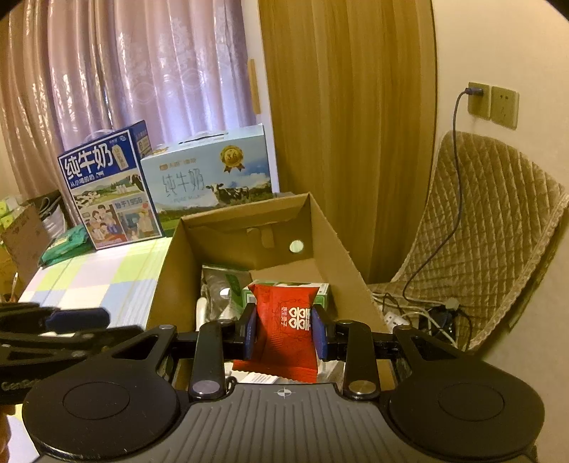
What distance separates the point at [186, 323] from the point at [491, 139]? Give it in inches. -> 27.9 inches
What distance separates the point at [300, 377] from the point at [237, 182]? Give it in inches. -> 19.1 inches
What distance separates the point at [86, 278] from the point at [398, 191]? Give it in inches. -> 36.2 inches
